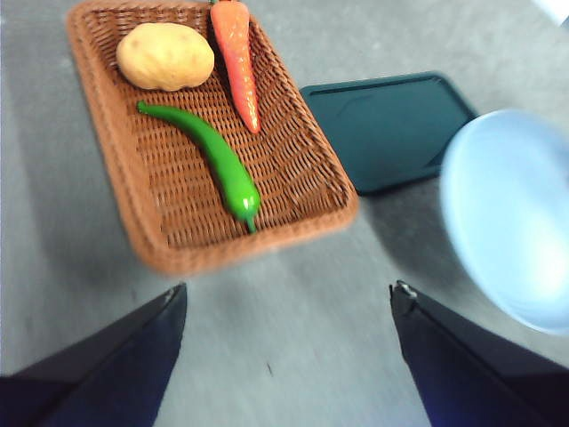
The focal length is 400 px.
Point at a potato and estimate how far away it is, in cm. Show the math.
Location: (164, 56)
Opposite edges: (116, 56), (213, 56)
Apparent size = 213 − 116 = 97 px
Physical size ≈ 9.2 cm
Depth = focal length × physical size ÷ apparent size = 400 × 9.2 ÷ 97 = 37.9 cm
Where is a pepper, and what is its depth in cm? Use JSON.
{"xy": [209, 156], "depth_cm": 37.3}
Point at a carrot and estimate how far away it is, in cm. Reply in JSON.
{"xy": [237, 58], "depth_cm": 41.9}
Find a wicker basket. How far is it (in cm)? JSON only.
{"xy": [141, 204], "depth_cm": 30.4}
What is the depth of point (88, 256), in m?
0.330
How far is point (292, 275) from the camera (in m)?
0.375
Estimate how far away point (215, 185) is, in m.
0.385
